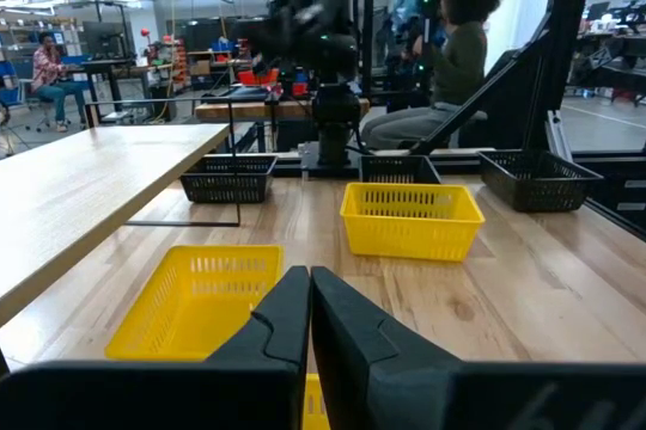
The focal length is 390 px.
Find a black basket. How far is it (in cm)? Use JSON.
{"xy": [541, 183], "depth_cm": 54.2}
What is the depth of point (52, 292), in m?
0.442
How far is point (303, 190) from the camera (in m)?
0.700
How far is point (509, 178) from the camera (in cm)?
57.5
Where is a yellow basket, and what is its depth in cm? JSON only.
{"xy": [410, 220], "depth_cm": 43.1}
